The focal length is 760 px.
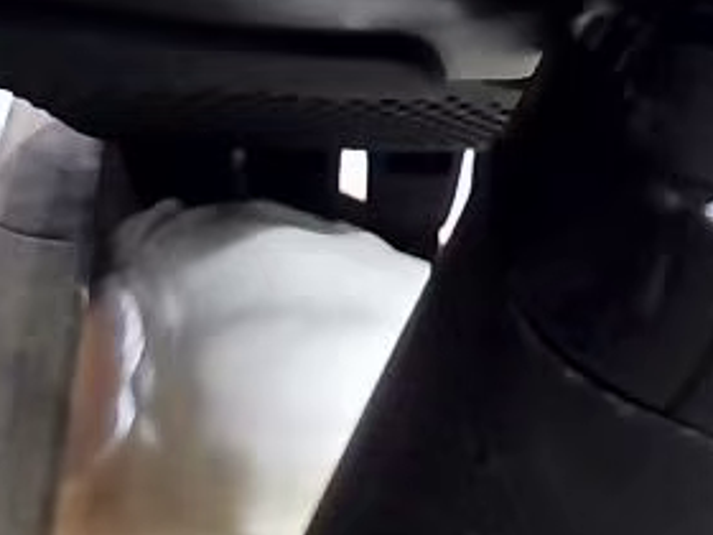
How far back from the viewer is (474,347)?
0.050 meters

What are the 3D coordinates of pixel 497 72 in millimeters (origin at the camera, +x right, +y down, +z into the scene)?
(10, -14, 58)

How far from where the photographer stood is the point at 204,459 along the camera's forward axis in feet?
0.327

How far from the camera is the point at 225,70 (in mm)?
59

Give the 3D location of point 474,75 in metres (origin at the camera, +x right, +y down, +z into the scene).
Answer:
(0.009, -0.014, 0.058)

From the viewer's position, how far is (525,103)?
0.176 ft

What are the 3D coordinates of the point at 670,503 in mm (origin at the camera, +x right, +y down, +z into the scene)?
(20, 15, 47)

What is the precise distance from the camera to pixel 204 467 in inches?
3.93

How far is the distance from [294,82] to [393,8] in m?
0.012

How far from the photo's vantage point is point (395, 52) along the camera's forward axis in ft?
0.184

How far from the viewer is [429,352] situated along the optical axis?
0.052 metres

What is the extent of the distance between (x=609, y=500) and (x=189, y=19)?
4.2cm

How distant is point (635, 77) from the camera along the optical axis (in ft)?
0.157

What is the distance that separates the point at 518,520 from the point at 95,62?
0.045m

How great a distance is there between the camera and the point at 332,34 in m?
0.054
